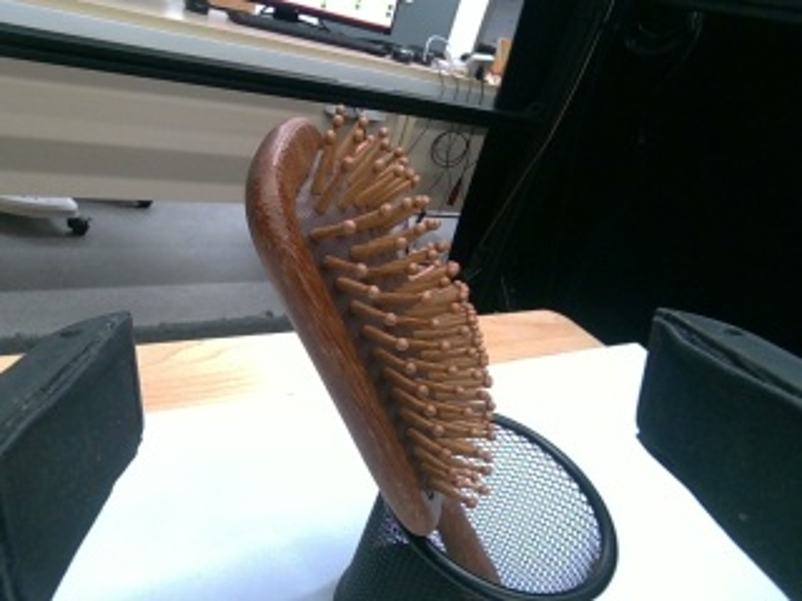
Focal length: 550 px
1. From the camera, how far is the brown wooden hairbrush?
[A] 67.5 cm
[B] 39.2 cm
[C] 13.2 cm
[D] 22.7 cm
[C]
2. Estimate the actual length of the brown wooden hairbrush.
[A] 11.8 cm
[B] 25.7 cm
[A]
